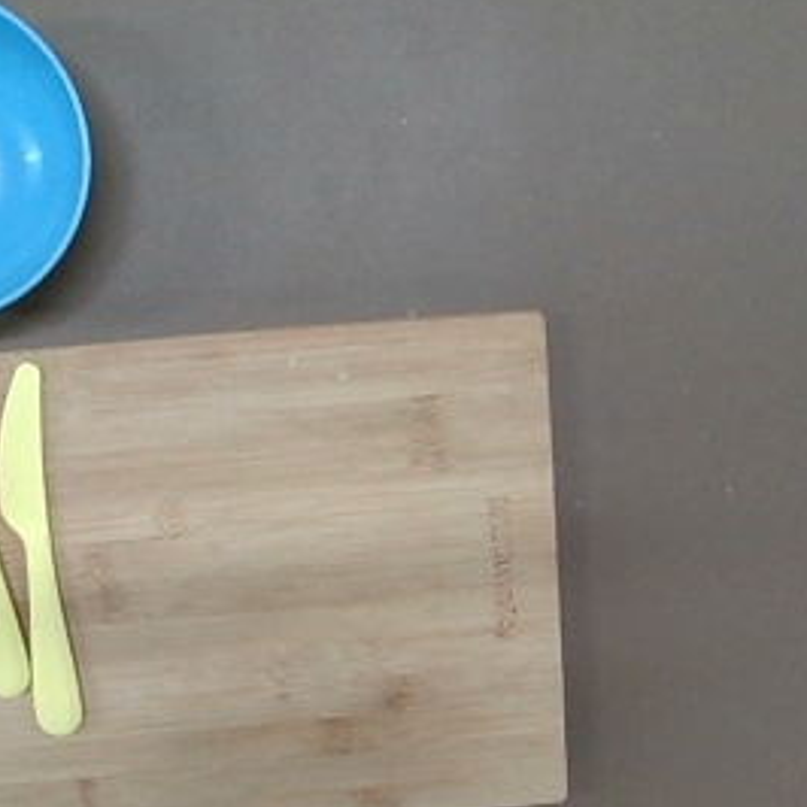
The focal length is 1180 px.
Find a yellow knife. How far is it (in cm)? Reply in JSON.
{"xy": [19, 438], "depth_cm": 53.0}
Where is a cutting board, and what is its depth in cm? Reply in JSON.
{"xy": [304, 520], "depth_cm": 54.5}
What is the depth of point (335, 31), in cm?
52.5
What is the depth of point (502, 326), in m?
0.535
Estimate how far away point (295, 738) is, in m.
0.562
